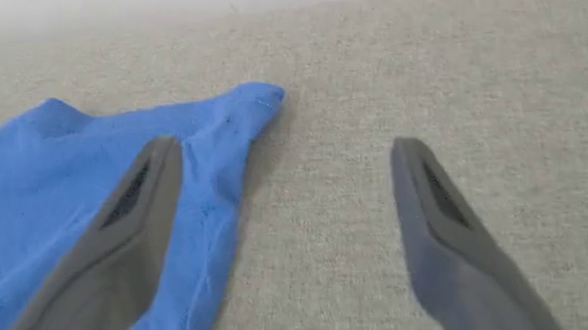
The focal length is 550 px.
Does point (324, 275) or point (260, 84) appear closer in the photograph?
point (324, 275)

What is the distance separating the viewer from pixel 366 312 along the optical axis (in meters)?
0.221

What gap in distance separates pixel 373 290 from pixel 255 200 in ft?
0.225

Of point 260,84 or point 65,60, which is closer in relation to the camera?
point 260,84

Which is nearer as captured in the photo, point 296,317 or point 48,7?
point 296,317

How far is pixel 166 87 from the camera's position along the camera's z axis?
329mm

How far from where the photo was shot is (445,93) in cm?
27.0

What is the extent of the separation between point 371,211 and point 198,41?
0.558ft

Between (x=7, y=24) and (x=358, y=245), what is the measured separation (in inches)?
17.90

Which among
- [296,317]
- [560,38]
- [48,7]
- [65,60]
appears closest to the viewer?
[296,317]

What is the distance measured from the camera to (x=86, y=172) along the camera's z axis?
0.294 meters

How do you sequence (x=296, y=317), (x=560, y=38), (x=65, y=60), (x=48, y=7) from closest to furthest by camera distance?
(x=296, y=317), (x=560, y=38), (x=65, y=60), (x=48, y=7)

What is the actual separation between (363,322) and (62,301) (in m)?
0.159

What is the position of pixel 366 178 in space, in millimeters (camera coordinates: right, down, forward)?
(33, 6, 253)

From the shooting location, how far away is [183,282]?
0.243 m

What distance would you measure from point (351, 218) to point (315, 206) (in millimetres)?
18

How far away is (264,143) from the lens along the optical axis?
27.9 cm

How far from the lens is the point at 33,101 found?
14.14 inches

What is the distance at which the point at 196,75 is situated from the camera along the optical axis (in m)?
0.328

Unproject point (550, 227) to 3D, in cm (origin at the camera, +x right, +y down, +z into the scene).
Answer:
(10.0, 2.4, 22.1)

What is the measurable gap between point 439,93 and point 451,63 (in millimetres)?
21

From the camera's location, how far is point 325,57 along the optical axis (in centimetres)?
30.7

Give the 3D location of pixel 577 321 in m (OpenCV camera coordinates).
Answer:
(0.099, 0.054, 0.202)
